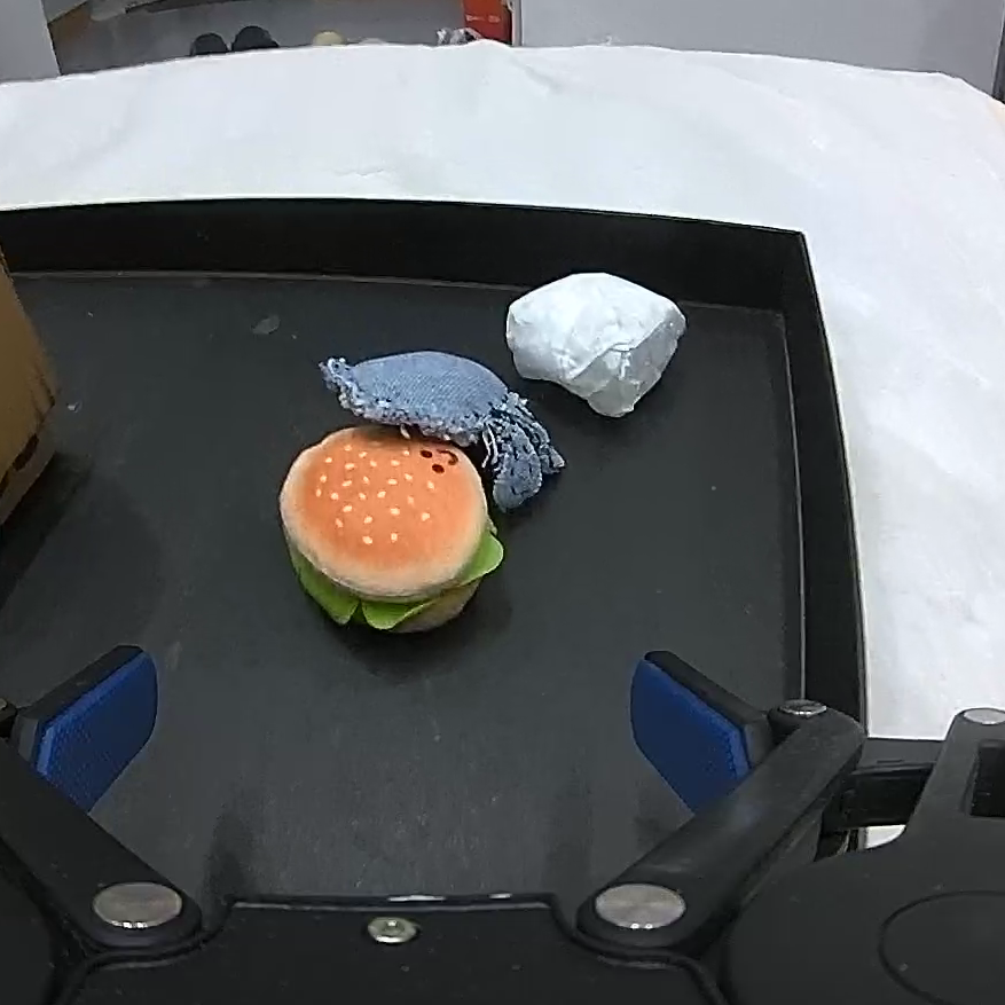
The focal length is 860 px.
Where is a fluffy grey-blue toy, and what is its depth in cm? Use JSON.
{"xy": [454, 398], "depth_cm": 20.0}
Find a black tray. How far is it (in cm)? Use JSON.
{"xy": [313, 755], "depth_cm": 16.9}
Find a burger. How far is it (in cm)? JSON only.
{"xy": [383, 517], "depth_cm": 18.0}
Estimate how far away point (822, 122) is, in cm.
38.2
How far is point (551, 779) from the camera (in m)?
0.159
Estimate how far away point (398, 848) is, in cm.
15.2
